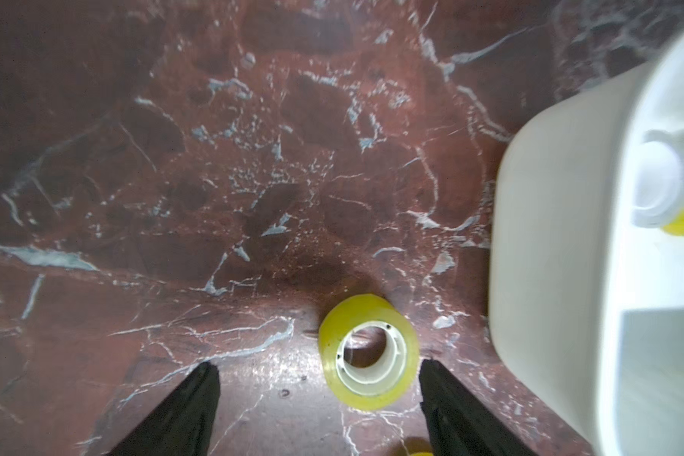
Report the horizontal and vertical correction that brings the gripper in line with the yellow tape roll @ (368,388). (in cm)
Right: 2.4 centimeters and down: 3.4 centimeters

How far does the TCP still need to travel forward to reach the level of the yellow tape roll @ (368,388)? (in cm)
Around 1.6 centimeters

